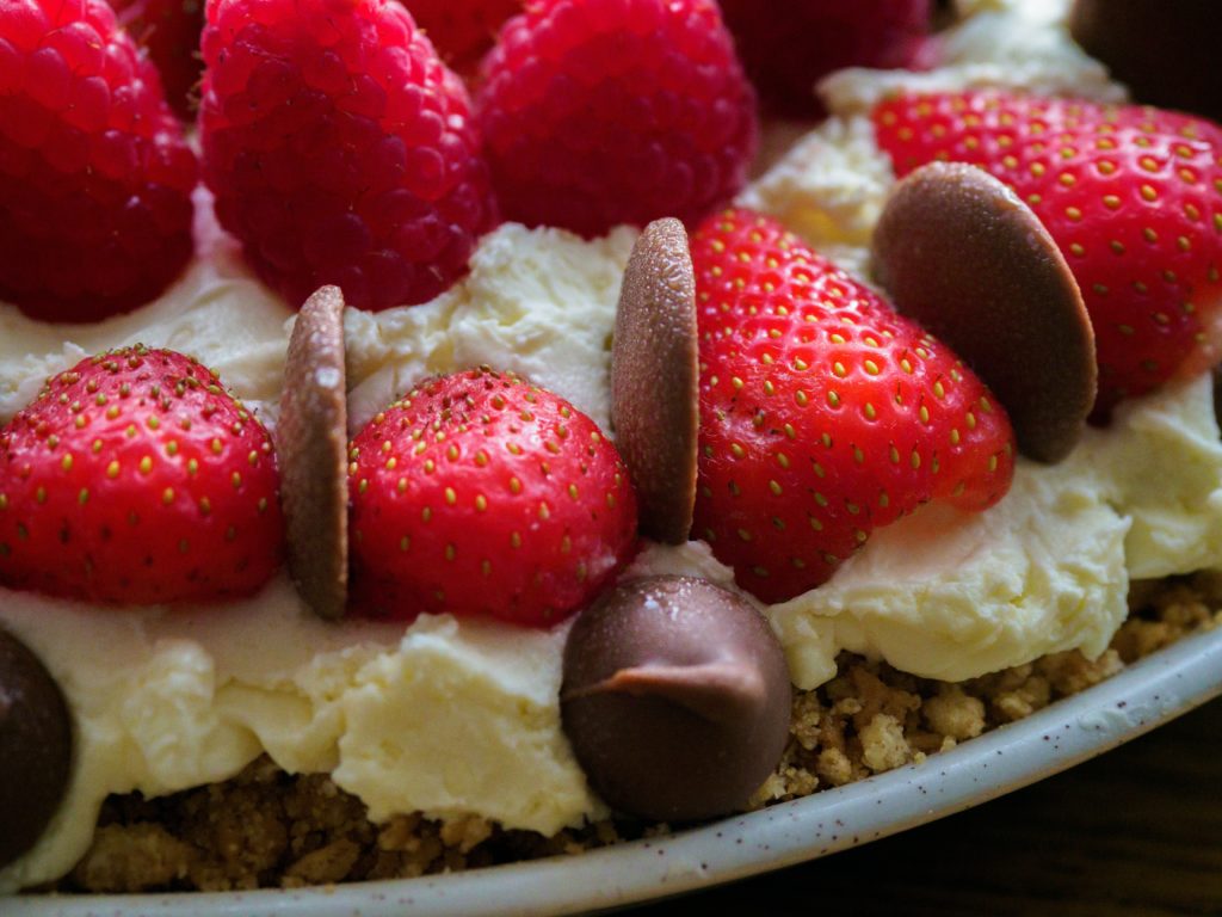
[request] Camera-to-round chocolate ball @ (676, 699) range (centimeters)?
[reply] 13.1 centimeters, roughly.
[request] By what amount is pixel (525, 283) deeper than the chocolate disc @ (315, 455) (centimeters)?
[reply] 2.5 centimeters, approximately.
[request] The strawberry @ (824, 412) is how far from the camera (centimeters)?
[reply] It's about 14.4 centimeters away.
[request] What's the z-distance of pixel (593, 759) from the camera (centimeters)?
[reply] The camera is 13.7 centimeters from pixel (593, 759).
